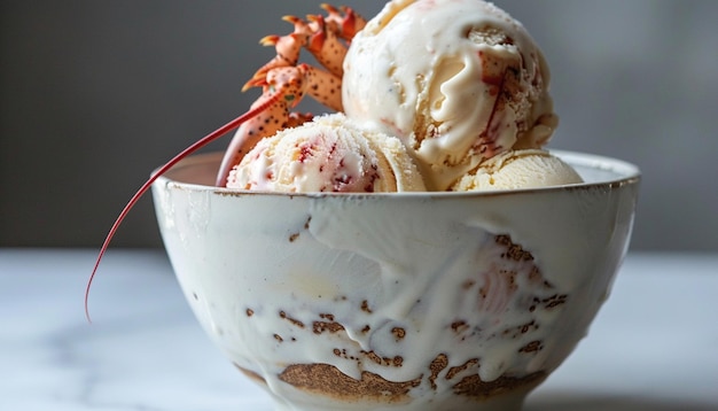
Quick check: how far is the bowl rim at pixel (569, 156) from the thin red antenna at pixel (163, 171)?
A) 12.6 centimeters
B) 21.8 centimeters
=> A
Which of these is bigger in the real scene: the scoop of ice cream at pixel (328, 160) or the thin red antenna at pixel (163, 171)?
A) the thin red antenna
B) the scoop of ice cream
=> A
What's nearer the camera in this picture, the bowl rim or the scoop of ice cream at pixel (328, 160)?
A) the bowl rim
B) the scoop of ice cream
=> B
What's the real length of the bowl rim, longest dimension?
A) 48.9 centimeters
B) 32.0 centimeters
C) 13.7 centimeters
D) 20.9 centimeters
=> C
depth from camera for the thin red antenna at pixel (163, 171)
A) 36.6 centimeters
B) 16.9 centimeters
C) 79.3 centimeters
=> A
